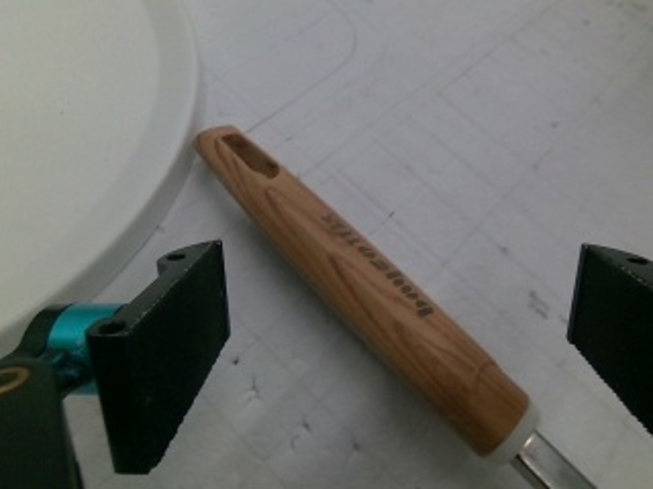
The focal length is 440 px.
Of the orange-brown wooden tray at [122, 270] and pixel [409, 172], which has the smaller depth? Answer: Not in frame.
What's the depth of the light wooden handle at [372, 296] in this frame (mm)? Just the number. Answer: 113
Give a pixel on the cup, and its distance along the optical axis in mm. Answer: Not in view.
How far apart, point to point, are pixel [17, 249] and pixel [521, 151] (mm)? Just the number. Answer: 169
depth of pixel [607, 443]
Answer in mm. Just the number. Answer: 124
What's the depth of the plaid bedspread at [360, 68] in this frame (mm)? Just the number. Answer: No plaid bedspread visible.
